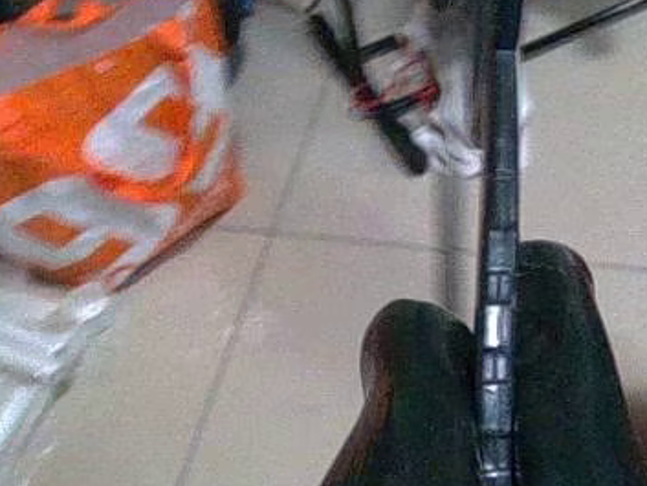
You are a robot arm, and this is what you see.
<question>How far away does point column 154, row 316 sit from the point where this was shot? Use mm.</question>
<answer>1008 millimetres</answer>
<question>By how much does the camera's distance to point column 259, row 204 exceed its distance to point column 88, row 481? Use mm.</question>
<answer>170 millimetres</answer>
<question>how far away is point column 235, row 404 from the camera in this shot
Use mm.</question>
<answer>913 millimetres</answer>
